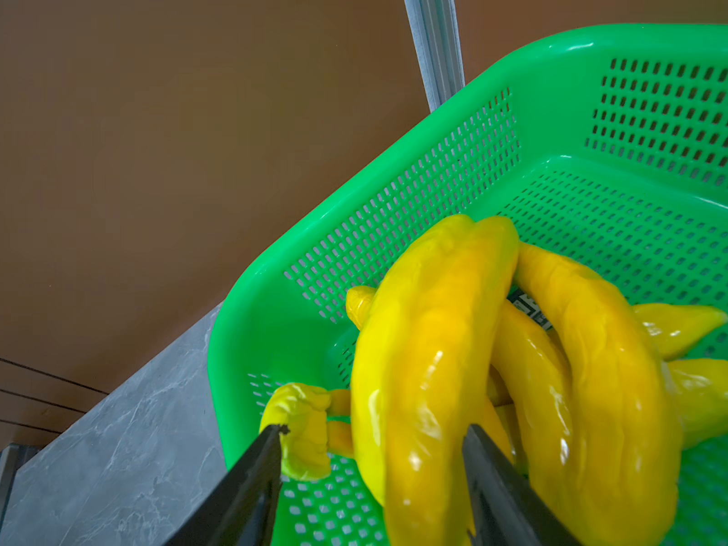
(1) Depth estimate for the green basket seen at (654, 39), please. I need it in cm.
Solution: 20.1
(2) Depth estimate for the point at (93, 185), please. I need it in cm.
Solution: 30.4
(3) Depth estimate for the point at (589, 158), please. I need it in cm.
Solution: 27.5
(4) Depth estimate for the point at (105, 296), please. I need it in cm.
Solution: 36.6
